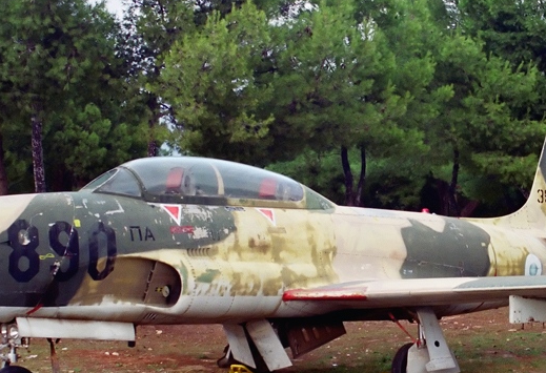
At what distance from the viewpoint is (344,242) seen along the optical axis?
12.2 metres

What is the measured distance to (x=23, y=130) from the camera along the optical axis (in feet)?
81.0

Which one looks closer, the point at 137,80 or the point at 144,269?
the point at 144,269

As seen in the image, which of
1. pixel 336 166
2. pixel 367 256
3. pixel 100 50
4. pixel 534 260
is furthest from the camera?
pixel 336 166

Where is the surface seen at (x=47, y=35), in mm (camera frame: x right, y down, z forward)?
(-4851, -3251, 20535)

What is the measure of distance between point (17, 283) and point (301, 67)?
13283 mm

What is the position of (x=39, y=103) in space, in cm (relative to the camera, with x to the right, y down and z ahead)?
(-506, -179, 2055)

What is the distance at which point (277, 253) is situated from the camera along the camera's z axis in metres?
11.4

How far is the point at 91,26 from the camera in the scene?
2110 cm

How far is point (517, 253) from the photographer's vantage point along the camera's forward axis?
14223 mm

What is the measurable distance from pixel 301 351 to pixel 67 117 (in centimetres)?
1300

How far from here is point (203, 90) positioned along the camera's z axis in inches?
769

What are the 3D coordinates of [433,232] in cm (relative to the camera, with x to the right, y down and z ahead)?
(230, 66, 1325)

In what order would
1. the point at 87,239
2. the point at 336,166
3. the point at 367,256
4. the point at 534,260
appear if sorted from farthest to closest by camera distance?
the point at 336,166, the point at 534,260, the point at 367,256, the point at 87,239

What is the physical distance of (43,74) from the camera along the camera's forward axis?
20160 mm

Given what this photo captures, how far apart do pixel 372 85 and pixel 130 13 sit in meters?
6.11

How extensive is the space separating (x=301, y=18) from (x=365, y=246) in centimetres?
1140

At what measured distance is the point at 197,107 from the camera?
19513 mm

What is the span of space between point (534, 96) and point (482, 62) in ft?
5.96

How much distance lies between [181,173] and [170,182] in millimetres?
189

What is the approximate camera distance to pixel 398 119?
80.3ft

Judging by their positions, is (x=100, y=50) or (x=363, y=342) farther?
(x=100, y=50)

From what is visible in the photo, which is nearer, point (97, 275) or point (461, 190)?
point (97, 275)
